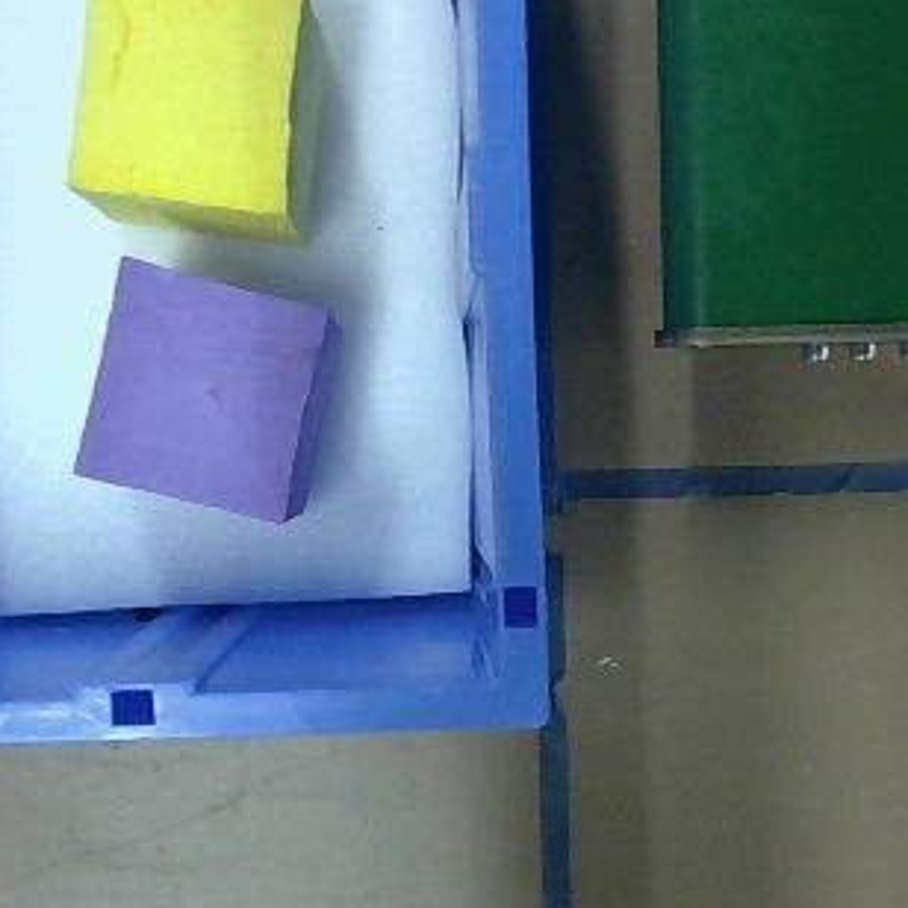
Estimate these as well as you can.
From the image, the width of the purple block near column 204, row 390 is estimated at 5.9 cm.
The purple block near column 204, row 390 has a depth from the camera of 37.0 cm.
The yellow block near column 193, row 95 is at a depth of 36.3 cm.
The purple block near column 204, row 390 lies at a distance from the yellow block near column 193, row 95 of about 7.8 cm.
